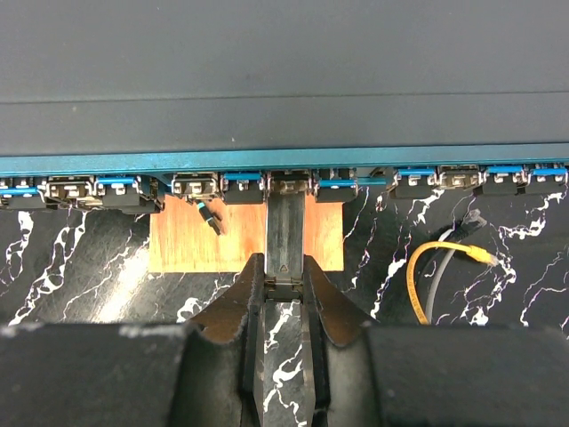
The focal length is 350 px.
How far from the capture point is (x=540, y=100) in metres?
0.104

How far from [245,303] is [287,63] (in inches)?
2.76

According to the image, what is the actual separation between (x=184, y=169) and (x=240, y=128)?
0.066ft

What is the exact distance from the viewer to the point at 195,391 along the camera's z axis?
42 mm

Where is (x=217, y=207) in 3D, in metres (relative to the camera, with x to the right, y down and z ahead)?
(-0.081, -0.011, 0.401)

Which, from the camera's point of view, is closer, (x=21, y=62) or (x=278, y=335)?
(x=21, y=62)

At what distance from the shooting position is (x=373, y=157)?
10.2cm

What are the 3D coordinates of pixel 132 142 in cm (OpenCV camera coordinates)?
(-4.4, -2.1, 9.8)

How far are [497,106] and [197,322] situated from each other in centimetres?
10.4

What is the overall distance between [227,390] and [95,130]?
81mm

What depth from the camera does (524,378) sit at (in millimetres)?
31

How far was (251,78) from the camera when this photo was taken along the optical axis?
4.00 inches

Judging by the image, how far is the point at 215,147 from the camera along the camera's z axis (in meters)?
0.100

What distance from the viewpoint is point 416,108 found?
10.3 centimetres

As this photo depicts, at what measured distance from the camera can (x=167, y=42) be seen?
102mm

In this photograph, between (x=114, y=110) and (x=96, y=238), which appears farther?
(x=96, y=238)
